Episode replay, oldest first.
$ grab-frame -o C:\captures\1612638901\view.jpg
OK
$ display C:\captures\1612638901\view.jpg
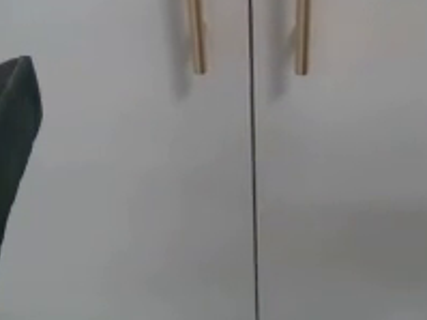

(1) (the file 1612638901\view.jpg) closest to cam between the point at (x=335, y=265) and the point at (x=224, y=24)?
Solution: the point at (x=224, y=24)
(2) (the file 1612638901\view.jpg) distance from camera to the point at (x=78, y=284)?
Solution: 78.8 cm
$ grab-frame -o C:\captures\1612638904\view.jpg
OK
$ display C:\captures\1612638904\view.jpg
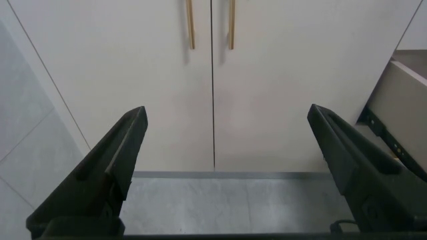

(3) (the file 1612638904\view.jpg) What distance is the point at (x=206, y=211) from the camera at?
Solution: 74.7 cm
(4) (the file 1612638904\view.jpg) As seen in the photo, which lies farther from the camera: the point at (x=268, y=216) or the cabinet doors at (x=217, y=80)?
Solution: the point at (x=268, y=216)
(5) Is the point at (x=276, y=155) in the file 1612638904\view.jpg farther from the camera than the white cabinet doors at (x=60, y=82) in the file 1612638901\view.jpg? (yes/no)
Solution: yes
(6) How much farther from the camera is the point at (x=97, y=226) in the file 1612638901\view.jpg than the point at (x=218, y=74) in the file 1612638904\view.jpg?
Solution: 20.7 cm
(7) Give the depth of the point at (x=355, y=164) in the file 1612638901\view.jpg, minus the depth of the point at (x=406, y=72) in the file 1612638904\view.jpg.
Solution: 18.5 cm
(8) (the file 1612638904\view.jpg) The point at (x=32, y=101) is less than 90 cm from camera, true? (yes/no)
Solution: yes
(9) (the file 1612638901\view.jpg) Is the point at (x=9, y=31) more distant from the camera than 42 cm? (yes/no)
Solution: yes
